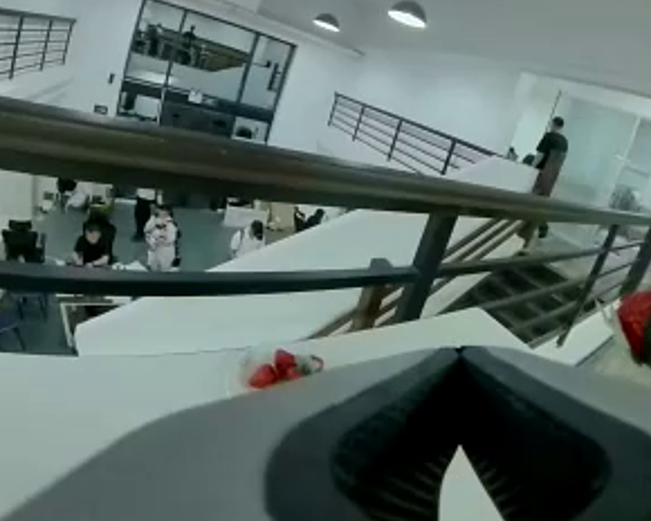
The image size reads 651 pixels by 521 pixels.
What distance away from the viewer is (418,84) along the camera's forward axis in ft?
17.695

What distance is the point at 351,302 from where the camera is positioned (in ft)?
8.929

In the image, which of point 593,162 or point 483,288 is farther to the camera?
point 593,162

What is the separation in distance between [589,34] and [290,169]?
13.010ft

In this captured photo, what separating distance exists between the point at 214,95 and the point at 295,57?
6.259 ft

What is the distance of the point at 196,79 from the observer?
21.814 ft

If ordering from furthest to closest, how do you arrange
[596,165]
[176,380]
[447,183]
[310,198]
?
[596,165] > [447,183] > [310,198] > [176,380]

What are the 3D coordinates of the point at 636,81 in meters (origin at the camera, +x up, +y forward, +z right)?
(1.649, 1.974, 2.865)

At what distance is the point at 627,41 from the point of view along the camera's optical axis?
6.420 feet

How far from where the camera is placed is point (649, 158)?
322.3 cm

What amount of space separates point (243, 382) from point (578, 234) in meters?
5.305

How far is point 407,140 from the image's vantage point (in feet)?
18.199

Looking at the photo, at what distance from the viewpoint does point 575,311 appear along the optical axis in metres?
1.557

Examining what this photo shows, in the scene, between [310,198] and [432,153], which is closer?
[310,198]

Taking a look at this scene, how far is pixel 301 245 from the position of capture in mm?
2444

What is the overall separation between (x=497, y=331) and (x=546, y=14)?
13.874 feet

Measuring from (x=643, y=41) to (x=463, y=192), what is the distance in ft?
11.384

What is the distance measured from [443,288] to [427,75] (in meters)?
4.062

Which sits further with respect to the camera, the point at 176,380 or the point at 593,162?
the point at 593,162

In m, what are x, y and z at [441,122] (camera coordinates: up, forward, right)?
(2.258, 5.005, 1.798)

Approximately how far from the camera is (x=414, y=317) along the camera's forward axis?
0.843m

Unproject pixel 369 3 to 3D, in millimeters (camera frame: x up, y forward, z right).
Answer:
(5086, 5633, 516)

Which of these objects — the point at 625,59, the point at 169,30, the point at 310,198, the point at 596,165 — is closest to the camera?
the point at 310,198
